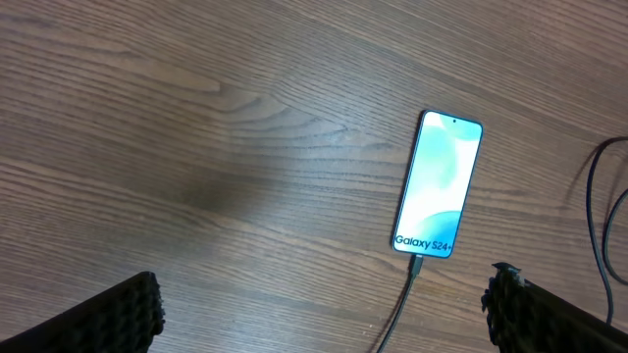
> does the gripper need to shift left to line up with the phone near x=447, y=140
No
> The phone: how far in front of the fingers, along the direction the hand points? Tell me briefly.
That'd be 25.3 centimetres.
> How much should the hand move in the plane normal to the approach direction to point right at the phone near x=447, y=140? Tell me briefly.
It's 14.3 centimetres to the right and 4.3 centimetres down.
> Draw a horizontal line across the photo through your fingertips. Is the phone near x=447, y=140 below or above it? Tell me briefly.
The phone near x=447, y=140 appears above the fingertips in the photo.
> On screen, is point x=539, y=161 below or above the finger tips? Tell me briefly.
Point x=539, y=161 appears above the finger tips in the image.
